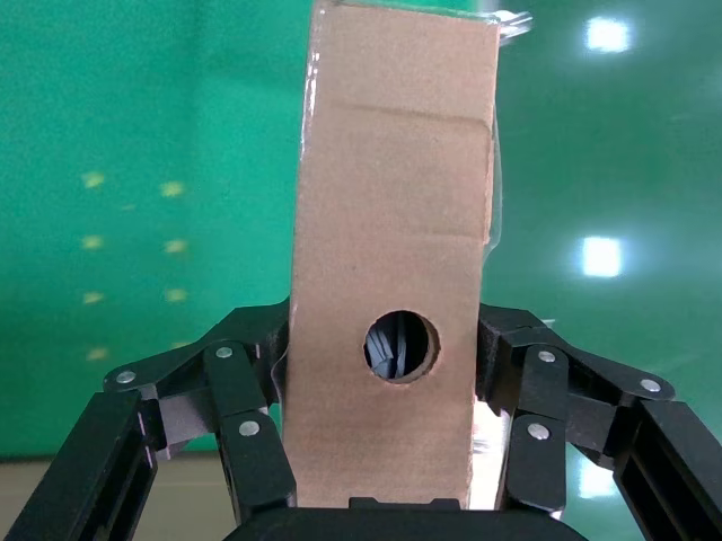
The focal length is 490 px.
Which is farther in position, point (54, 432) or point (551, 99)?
point (551, 99)

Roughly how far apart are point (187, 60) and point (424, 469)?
21.47 inches

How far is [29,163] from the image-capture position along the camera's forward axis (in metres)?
0.487

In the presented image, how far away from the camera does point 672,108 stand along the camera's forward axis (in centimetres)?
71.7

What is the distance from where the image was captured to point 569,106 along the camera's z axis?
0.681 meters

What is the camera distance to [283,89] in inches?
22.60

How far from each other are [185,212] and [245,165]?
85 millimetres

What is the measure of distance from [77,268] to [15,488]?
0.210 metres

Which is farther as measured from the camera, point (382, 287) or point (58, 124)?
point (58, 124)

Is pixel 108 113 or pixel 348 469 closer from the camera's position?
pixel 348 469

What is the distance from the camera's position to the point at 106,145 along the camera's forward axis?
1.676 feet

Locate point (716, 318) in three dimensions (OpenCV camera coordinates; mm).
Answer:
(502, 68, 698)

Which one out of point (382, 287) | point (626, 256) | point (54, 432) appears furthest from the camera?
point (626, 256)

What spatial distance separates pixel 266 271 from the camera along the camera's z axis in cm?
54.4

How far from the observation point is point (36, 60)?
499mm

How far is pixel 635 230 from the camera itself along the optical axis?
2.232ft

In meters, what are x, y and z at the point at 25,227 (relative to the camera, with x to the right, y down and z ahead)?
(-0.335, -0.043, 0.481)

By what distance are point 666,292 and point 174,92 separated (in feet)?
2.233

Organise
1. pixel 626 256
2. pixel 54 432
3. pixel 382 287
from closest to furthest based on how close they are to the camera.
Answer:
pixel 382 287 < pixel 54 432 < pixel 626 256

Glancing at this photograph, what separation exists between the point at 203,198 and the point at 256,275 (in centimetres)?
10.2

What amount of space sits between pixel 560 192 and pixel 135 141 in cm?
52.9

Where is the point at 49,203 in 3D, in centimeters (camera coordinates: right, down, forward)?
(-31.6, -6.8, 48.9)

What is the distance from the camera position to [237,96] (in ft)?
1.827
